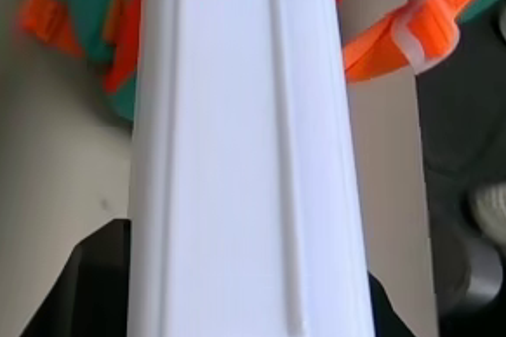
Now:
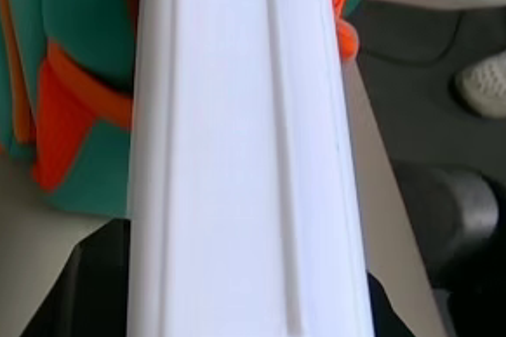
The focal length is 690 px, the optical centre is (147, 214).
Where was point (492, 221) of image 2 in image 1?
[496, 289]
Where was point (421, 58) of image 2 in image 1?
[443, 167]
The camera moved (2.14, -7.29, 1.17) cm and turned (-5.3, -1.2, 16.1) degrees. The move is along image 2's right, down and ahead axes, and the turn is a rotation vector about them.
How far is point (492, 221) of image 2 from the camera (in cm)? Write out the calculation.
Same point in image 1: (496, 289)
Lens distortion: small
With the camera's turn undone = (496, 289) rotated by (5.3, 1.2, -16.1) degrees = (513, 123)
Shift in y = 123 - 221 = -98 px
Pixels from centre = 123 - 214 = -91 px
Depth = (focal length · move down - pixels from centre · move ahead) / shift = (690 · (-7.29) - (-91) · 1.17) / (-98) = (-5030.1 - (-106.47)) / (-98) = -4923.63 / (-98) = 50.2 cm
